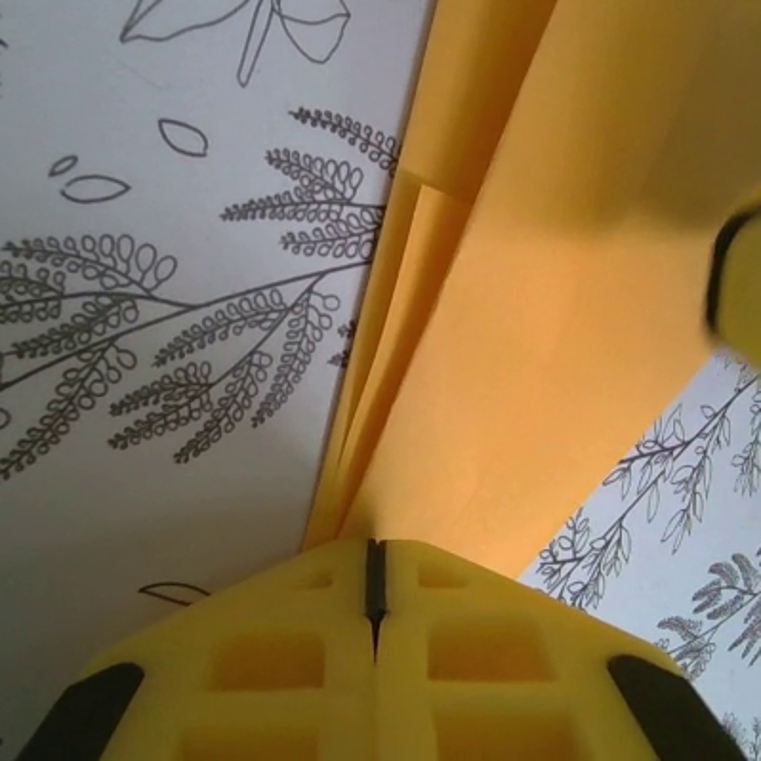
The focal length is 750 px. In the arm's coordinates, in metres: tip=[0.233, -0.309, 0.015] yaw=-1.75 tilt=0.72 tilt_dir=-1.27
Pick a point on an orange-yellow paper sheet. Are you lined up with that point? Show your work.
Orange-yellow paper sheet: pixel (609, 84)
Where the gripper would land if lowered vertically: (361, 568)
Gap right in the picture ≈ 0.045 m
Gap up in the picture ≈ 0.063 m
Picture right, in the arm's axes = (cos(yaw), sin(yaw)) = (cos(-1.75), sin(-1.75)) = (-0.178, -0.984)
Picture up, in the arm's axes = (-sin(yaw), cos(yaw)) = (0.984, -0.178)
Move = gap right · picture right + gap up · picture up = 0.045 · (-0.178, -0.984) + 0.063 · (0.984, -0.178) = (0.054, -0.055) m
Target = tip + move = (0.233, -0.309) + (0.054, -0.055) = (0.287, -0.364) m
Distance to move = √(0.054² + (-0.055)²) = 0.077 m
Lined up (within 0.02 m)? 0.077 ≥ 0.02, so no
